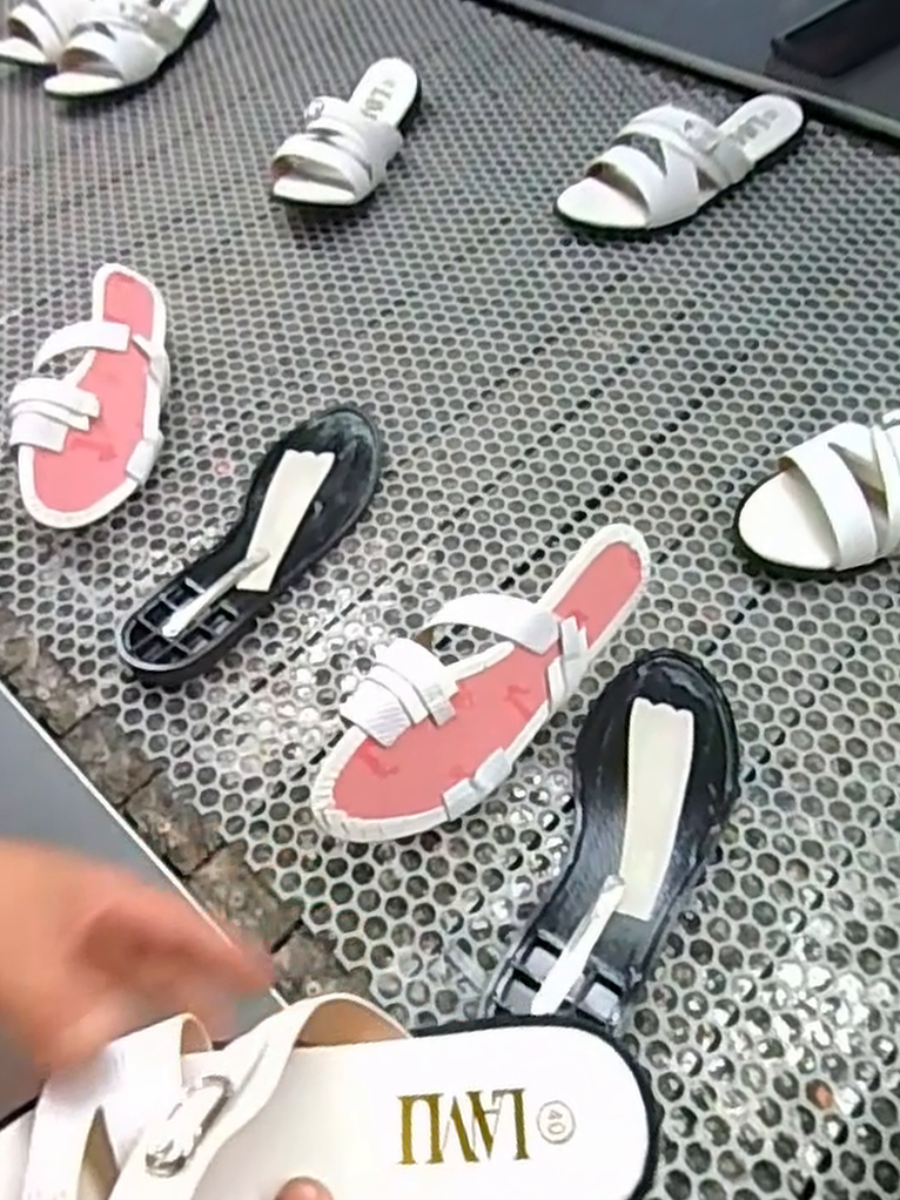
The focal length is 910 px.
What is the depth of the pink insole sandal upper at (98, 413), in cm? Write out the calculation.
Endpoints: (105, 265), (72, 528)
Physical size ≈ 19.7 cm
Size in the image = √((105 − 72)² + (528 − 265)²) = 265 px
Distance = focal length × physical size / size in the image = 910 × 19.7 / 265 = 67.6 cm
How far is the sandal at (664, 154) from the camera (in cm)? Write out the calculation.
Endpoints: (588, 227), (771, 94)
Physical size ≈ 19.7 cm
Size in the image = √((771 − 588)² + (227 − 94)²) = 226 px
Distance = focal length × physical size / size in the image = 910 × 19.7 / 226 = 79.3 cm
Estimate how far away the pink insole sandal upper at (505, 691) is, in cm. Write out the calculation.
Endpoints: (607, 526), (354, 842)
Physical size ≈ 23.3 cm
Size in the image = √((607 − 354)² + (842 − 526)²) = 405 px
Distance = focal length × physical size / size in the image = 910 × 23.3 / 405 = 52.4 cm
